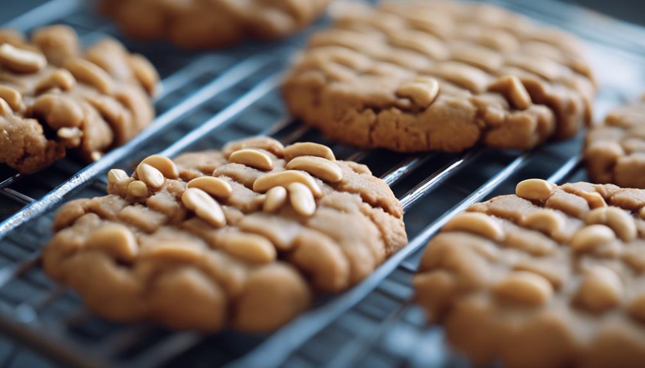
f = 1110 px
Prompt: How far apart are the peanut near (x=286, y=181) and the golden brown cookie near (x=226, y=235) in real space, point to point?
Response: 2.0 cm

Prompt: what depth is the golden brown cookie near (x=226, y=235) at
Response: 22.2 cm

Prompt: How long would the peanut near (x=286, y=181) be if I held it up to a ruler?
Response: 1.3 cm

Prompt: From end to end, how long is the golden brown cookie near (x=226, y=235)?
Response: 7.3 cm

